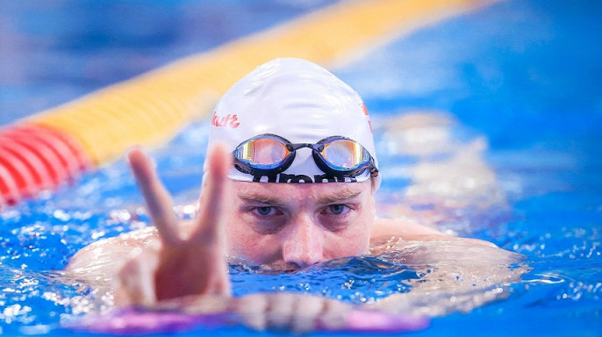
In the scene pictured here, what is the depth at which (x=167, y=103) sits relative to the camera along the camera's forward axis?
41.7ft

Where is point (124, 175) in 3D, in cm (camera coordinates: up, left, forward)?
(-5, 108, 996)

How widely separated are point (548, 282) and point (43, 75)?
11265 millimetres

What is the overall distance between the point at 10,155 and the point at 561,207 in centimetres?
303

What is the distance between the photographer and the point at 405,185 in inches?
376

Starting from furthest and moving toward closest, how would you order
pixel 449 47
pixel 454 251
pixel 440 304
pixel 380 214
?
1. pixel 449 47
2. pixel 380 214
3. pixel 454 251
4. pixel 440 304

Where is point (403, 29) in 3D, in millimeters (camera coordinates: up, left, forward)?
(1714, -1259, 20085)

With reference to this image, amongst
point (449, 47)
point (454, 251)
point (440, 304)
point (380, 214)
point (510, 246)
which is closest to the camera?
point (440, 304)

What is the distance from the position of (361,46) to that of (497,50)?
1.50 m

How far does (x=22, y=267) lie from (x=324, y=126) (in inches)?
49.9

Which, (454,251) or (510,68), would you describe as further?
(510,68)

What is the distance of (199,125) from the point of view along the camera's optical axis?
12.5m

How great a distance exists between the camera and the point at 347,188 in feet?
16.9

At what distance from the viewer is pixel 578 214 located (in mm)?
8055

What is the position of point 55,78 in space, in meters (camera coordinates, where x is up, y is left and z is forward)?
(0.87, 2.36, 15.64)

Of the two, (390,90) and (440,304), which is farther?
(390,90)

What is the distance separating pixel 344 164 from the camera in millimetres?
5217

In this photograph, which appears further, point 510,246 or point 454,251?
point 510,246

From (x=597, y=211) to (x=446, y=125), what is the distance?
451cm

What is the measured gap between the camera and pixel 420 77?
1600cm

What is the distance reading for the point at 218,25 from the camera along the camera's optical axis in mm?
21512

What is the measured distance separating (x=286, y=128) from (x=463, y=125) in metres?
7.46

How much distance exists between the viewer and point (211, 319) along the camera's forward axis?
3.84m
